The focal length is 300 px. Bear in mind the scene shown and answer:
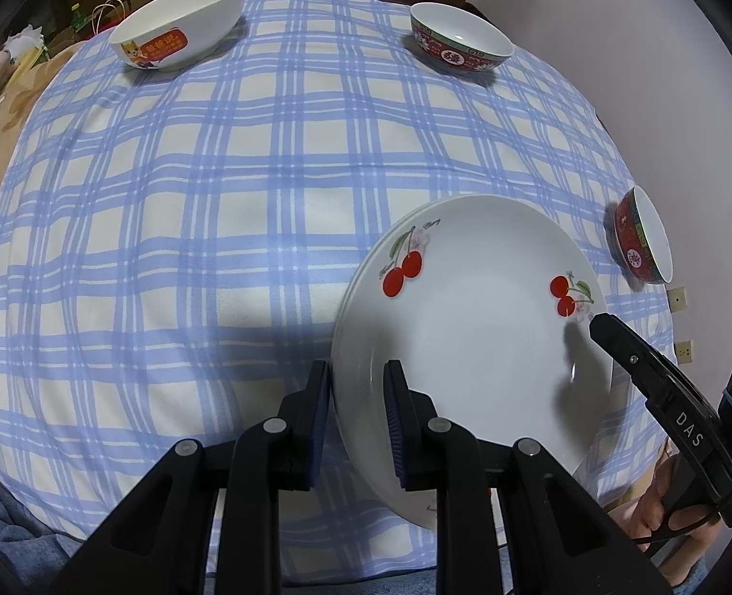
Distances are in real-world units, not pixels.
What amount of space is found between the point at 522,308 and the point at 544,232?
50 millimetres

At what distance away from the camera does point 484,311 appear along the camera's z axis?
0.527 ft

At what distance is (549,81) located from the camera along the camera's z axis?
0.955ft

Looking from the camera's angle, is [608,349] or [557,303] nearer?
[608,349]

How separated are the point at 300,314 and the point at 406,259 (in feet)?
0.198

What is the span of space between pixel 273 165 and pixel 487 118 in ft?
0.629

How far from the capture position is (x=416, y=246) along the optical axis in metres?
0.142

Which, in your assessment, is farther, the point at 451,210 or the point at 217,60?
the point at 217,60

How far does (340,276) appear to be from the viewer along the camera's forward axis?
15.9 cm

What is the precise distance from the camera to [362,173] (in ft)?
0.563

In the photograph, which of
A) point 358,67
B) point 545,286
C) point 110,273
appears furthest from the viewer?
point 358,67

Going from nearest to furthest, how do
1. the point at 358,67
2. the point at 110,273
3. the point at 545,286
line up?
the point at 110,273
the point at 545,286
the point at 358,67

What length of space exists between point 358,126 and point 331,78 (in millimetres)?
57

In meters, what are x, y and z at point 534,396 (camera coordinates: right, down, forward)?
(0.108, 0.063, 0.159)

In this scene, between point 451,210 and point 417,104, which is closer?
point 451,210

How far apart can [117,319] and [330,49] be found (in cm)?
26.5

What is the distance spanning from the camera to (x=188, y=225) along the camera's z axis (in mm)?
140

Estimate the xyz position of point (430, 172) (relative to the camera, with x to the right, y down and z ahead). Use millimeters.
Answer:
(43, -83, 181)

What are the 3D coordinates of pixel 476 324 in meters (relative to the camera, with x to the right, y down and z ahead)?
(0.062, 0.015, 0.159)

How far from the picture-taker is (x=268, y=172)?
0.159 m

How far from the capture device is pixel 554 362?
0.541ft

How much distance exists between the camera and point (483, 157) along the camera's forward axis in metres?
0.196

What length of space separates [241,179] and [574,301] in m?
0.227
